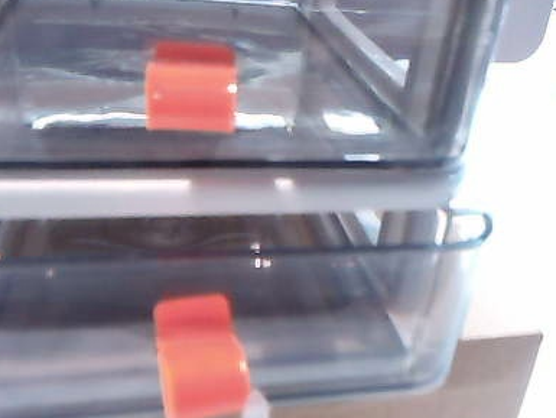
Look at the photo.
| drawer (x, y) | 169,279 |
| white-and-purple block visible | No. |
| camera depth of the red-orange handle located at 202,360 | 157 mm. |
